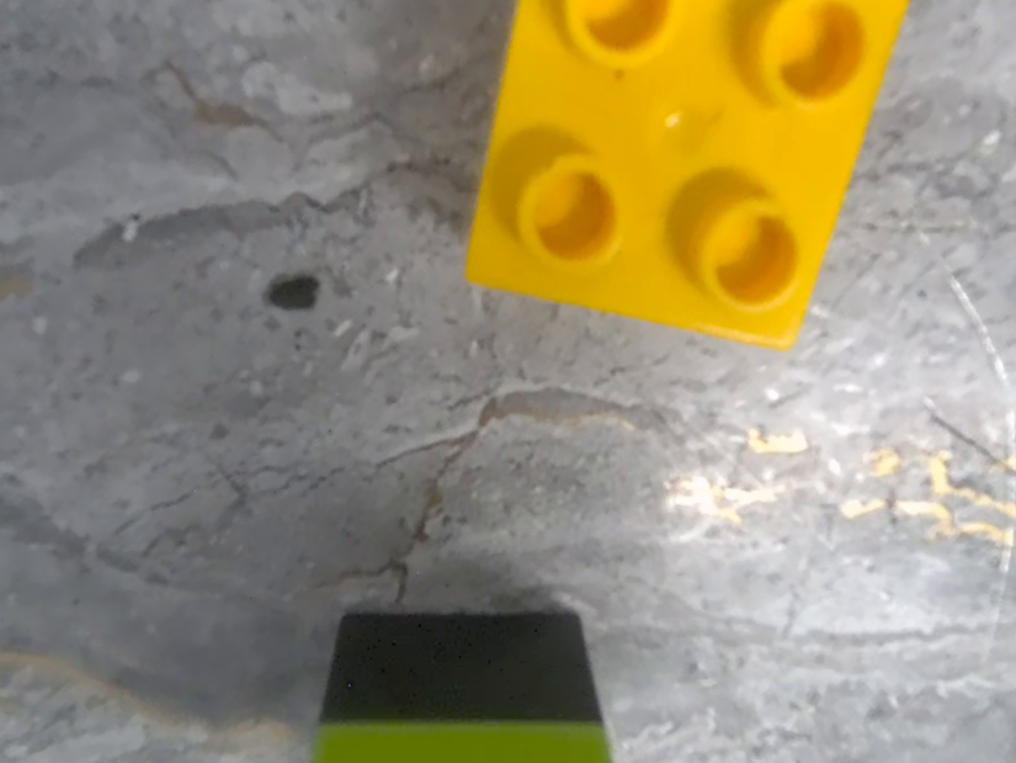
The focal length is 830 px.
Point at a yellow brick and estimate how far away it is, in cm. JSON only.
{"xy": [702, 40], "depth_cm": 6.1}
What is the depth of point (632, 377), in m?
0.09
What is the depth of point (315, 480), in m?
0.10
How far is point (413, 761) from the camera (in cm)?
8.2
